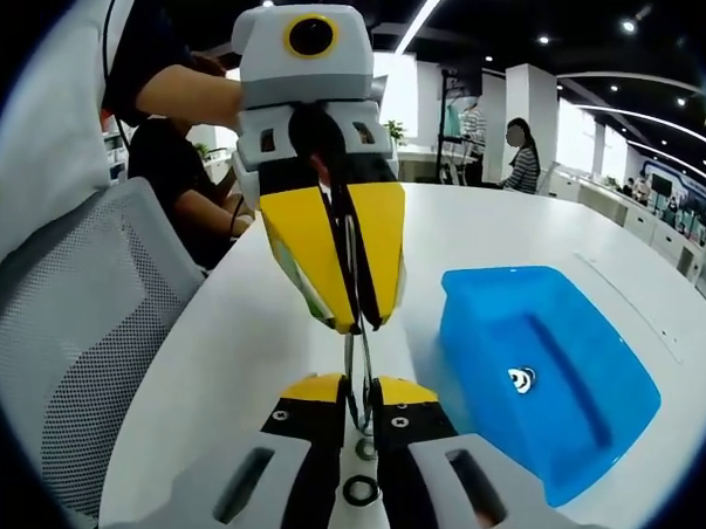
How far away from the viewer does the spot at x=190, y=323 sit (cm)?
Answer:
19.4 cm
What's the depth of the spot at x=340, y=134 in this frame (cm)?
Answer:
10.7 cm
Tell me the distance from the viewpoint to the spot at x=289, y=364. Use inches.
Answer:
6.5 in
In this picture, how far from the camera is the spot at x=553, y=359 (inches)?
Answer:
5.6 in
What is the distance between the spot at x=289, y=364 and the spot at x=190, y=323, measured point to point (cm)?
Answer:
11.5 cm
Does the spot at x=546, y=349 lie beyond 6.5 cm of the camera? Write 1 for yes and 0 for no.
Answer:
1
